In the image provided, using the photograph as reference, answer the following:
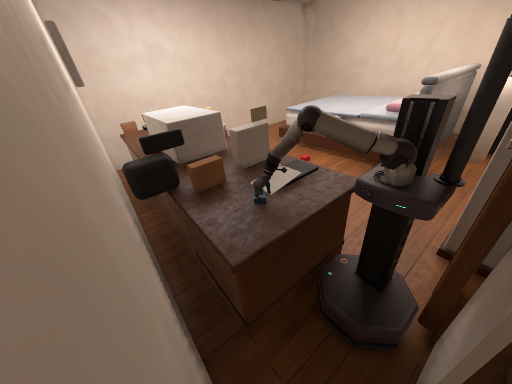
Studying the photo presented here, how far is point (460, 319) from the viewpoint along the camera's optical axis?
0.86m

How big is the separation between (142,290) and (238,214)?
29.50 inches

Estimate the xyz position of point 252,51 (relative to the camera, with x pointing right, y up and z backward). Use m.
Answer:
(-0.082, 3.296, -4.785)

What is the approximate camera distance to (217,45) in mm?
4273

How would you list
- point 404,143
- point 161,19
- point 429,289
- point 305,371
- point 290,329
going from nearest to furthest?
1. point 404,143
2. point 305,371
3. point 290,329
4. point 429,289
5. point 161,19

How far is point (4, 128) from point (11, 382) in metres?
0.16

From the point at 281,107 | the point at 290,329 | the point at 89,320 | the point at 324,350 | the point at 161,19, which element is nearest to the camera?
the point at 89,320

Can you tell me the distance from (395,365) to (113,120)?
15.582 ft

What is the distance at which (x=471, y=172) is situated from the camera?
105.73 inches

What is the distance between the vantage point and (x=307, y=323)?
1329 mm

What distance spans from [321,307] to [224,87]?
475.7 cm

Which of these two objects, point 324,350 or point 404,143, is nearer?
point 404,143

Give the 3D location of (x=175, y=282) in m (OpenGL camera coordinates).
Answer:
(-0.667, -0.750, -1.690)

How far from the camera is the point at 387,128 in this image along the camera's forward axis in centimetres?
283.7

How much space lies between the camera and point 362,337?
1.07 m

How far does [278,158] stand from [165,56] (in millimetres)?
4029

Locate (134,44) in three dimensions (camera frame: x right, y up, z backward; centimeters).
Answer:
(-206.7, 250.9, -346.9)

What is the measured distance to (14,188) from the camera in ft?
0.39

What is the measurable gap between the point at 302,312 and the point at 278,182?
0.90 m

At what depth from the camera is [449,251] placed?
1597 millimetres

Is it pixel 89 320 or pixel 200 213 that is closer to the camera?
pixel 89 320

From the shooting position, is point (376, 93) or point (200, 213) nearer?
point (200, 213)

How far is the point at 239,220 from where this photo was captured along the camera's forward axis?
1.06m
